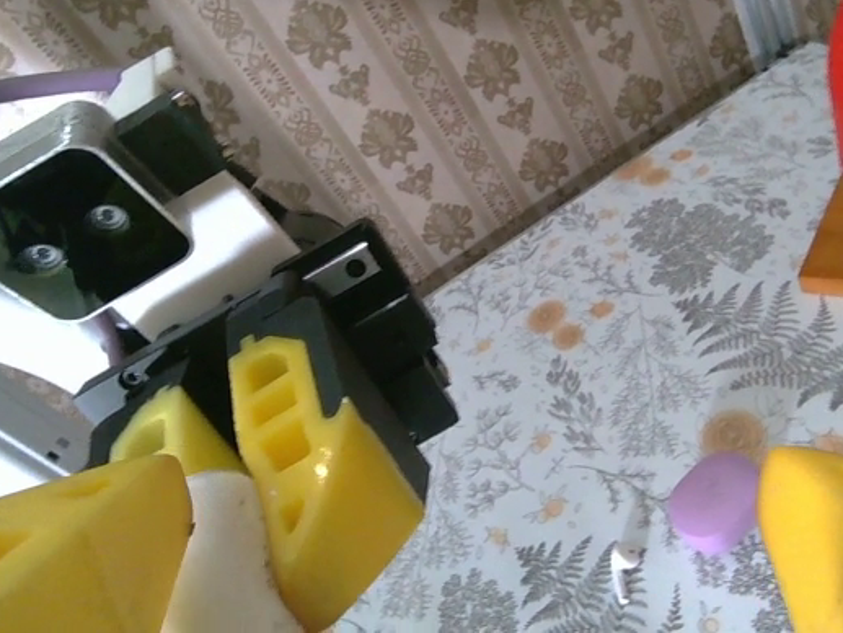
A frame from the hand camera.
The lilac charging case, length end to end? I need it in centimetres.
6.0cm

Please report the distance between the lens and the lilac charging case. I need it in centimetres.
36.2cm

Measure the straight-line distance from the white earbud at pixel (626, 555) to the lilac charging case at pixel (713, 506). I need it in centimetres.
6.6cm

